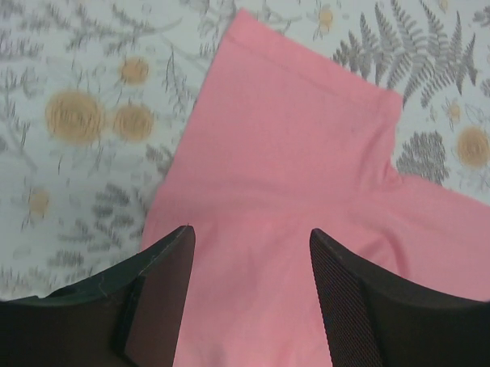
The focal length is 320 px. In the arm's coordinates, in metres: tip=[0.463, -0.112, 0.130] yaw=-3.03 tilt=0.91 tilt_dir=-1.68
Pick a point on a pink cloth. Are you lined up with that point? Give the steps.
Pink cloth: at (283, 157)
Spot straight below the gripper: (215, 219)
Gap right in the picture ≈ 0.057 m
Gap up in the picture ≈ 0.051 m
Picture right, in the arm's axes = (cos(yaw), sin(yaw)) = (cos(-3.03), sin(-3.03)) = (-0.994, -0.111)
Picture up, in the arm's axes = (-sin(yaw), cos(yaw)) = (0.111, -0.994)
Move = gap right × picture right + gap up × picture up = 0.057 × (-0.994, -0.111) + 0.051 × (0.111, -0.994) = (-0.051, -0.057) m
Goal = tip + move = (0.463, -0.112) + (-0.051, -0.057) = (0.412, -0.169) m
Distance to move = √((-0.051)² + (-0.057)²) = 0.076 m
Lined up (within 0.02 m)? 0.076 ≥ 0.02, so no
